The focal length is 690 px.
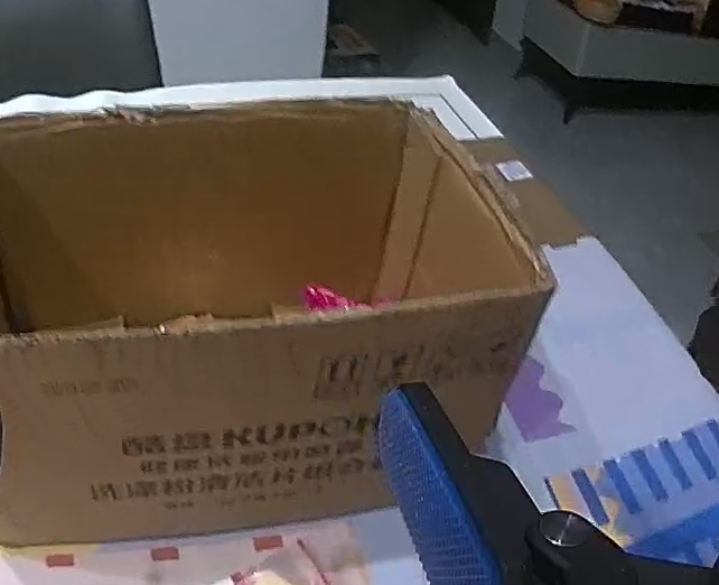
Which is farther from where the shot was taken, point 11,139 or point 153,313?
point 153,313

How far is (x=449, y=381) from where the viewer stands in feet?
0.88

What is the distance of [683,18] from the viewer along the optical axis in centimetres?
222.3

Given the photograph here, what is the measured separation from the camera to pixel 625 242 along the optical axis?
73.32 inches

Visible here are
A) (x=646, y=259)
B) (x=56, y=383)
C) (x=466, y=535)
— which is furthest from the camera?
(x=646, y=259)

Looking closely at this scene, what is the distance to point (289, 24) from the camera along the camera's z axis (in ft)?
4.64

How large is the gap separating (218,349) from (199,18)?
4.237ft

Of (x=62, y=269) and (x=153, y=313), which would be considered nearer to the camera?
(x=62, y=269)

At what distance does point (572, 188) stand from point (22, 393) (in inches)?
78.83

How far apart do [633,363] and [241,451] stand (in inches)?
11.76

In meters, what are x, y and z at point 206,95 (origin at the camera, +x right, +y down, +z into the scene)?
(-0.145, -0.190, 0.637)

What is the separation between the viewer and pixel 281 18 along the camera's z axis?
1398mm

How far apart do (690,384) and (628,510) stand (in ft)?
0.40

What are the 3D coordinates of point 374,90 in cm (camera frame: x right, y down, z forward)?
(2.0, -20.7, 69.5)

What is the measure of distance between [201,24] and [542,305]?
4.214 feet

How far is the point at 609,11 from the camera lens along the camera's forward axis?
6.775 feet

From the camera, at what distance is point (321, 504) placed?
316 millimetres

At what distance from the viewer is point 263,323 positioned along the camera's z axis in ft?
0.71

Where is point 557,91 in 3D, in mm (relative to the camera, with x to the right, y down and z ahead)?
(791, -740, 2517)

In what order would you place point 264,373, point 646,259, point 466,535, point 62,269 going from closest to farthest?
point 466,535 < point 264,373 < point 62,269 < point 646,259

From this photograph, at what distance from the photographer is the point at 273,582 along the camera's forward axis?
0.30 metres

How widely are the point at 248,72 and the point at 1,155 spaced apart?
124.4cm
